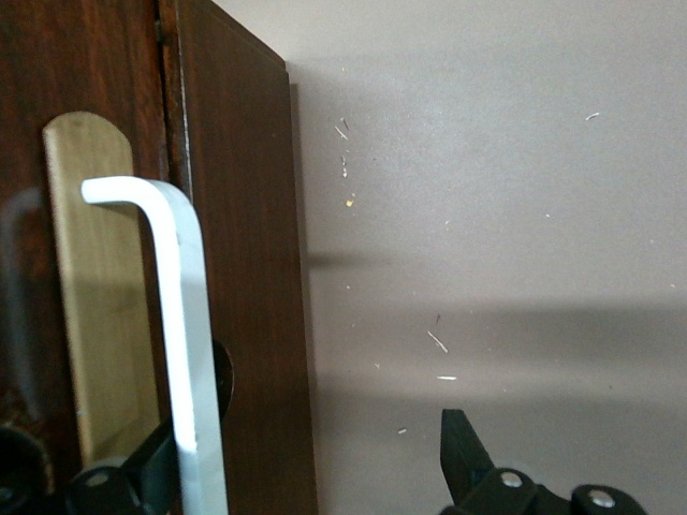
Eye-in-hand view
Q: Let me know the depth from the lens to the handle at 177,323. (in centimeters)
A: about 12.0 cm
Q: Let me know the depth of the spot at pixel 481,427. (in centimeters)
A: about 25.0 cm
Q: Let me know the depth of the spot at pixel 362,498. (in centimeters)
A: about 28.0 cm
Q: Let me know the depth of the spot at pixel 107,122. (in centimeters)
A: about 13.3 cm
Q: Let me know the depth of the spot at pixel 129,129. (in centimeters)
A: about 14.4 cm
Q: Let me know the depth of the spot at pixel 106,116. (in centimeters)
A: about 13.5 cm
